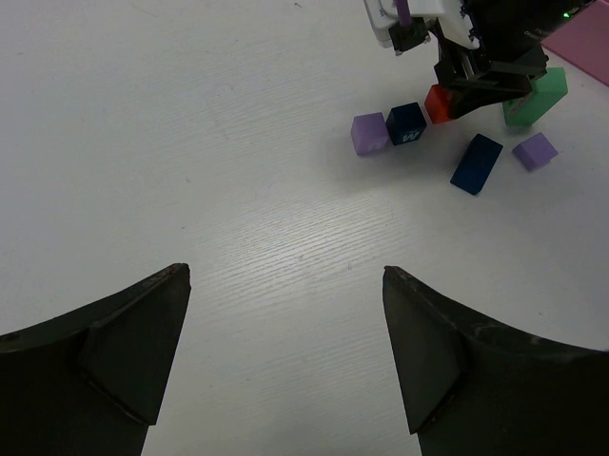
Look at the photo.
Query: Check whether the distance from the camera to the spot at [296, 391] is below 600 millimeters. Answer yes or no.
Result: yes
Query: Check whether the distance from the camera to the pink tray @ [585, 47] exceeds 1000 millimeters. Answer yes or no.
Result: no
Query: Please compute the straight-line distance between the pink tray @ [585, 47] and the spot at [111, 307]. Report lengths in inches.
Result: 20.8 inches
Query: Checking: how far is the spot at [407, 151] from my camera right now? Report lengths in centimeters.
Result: 40.3 centimeters
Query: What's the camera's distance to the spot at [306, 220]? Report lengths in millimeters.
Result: 384 millimeters
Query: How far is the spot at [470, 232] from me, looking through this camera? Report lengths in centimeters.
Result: 37.9 centimeters
